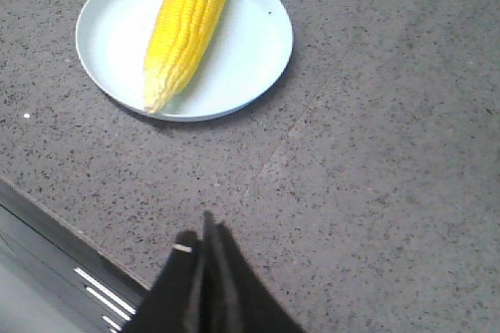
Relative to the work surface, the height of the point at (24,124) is 0.0 inches.
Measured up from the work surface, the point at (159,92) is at 1.4 inches.
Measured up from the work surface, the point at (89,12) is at 0.6 inches.
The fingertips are 8.1 inches off the work surface.
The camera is 12.7 inches above the work surface.
